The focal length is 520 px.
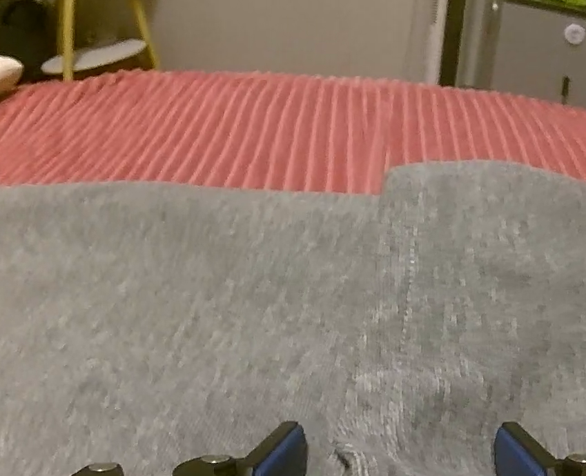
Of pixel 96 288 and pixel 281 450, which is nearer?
pixel 281 450

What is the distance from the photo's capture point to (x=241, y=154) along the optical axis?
371 millimetres

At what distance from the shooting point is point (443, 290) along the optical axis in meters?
0.184

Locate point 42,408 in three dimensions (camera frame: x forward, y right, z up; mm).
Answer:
(162, -93, -56)

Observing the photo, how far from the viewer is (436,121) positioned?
42.3 centimetres

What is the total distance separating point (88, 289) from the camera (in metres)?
0.207

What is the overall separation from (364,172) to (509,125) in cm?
17.5

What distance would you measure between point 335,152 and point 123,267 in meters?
0.193

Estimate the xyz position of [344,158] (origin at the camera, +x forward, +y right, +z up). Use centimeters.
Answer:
(35.9, 3.5, 5.6)

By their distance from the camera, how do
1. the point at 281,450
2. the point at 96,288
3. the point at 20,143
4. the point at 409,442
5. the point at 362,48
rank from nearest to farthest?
the point at 281,450, the point at 409,442, the point at 96,288, the point at 20,143, the point at 362,48

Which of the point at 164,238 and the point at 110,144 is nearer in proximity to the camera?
the point at 164,238

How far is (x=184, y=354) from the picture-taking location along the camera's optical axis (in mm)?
179

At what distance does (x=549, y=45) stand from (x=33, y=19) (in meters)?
1.687

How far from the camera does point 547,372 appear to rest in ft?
0.505

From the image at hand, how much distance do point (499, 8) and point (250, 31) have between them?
2.940 ft

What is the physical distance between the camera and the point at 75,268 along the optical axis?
0.713 ft

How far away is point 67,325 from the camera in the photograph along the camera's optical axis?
0.192 meters
